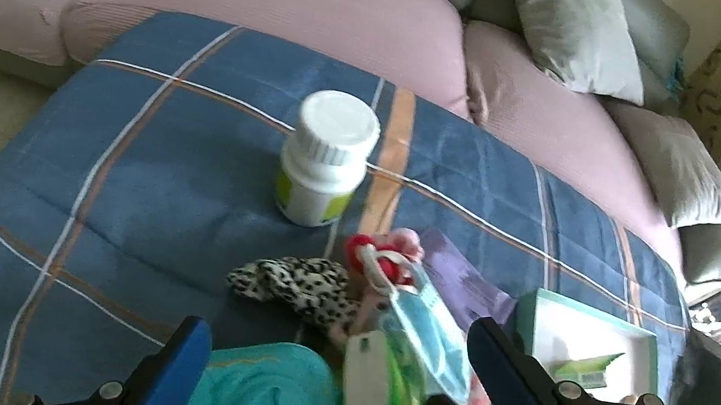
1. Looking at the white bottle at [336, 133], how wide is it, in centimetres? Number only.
5.6
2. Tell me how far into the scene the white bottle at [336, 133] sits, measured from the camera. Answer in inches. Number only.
7.5
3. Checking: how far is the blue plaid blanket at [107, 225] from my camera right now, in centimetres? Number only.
21.0
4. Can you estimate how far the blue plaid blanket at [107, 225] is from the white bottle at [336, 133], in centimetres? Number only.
17.9
